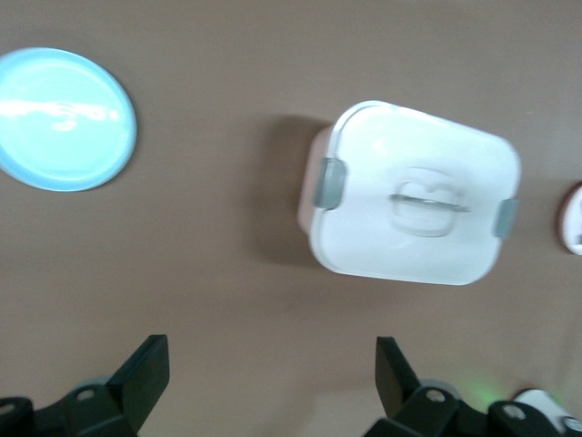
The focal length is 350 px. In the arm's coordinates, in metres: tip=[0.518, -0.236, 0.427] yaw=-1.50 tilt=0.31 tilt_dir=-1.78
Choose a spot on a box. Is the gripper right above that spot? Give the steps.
Box: pixel (413, 196)
Where the gripper would land: (209, 218)
Gap right in the picture ≈ 0.276 m
Gap up in the picture ≈ 0.037 m
Picture right, in the arm's axes = (cos(yaw), sin(yaw)) = (cos(-1.50), sin(-1.50)) = (0.071, -0.997)
Picture up, in the arm's axes = (-sin(yaw), cos(yaw)) = (0.997, 0.071)
Move = gap right × picture right + gap up × picture up = 0.276 × (0.071, -0.997) + 0.037 × (0.997, 0.071) = (0.056, -0.273) m
Goal = tip + move = (0.518, -0.236) + (0.056, -0.273) = (0.574, -0.509) m
Distance to move = √(0.056² + (-0.273)²) = 0.279 m
Lined up (within 0.02 m)? 0.279 ≥ 0.02, so no
